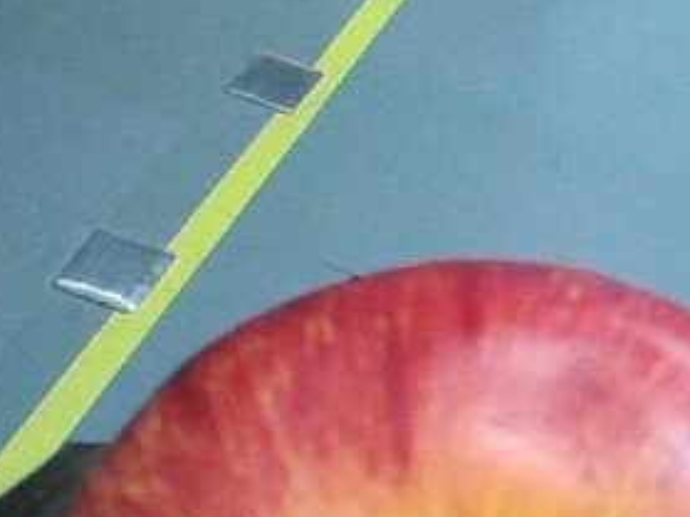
Q: Tell me which of the point at (443,21) and the point at (199,273) sits nearer to the lens.
A: point at (199,273)
Q: camera to the point at (122,268) distance pls
Report lengths in m. Just the number.
A: 1.69
Q: Can you tell me whether the point at (325,354) or the point at (181,278) is closer to the camera?
A: point at (325,354)
Q: Taking 4.8 m as the threshold, is the point at (322,25) beyond it from the camera? Answer yes or no.
A: no
Q: Please determine how far apart the point at (443,21) and the point at (122,268) are. Report lengths in m. Just the number.
A: 0.73
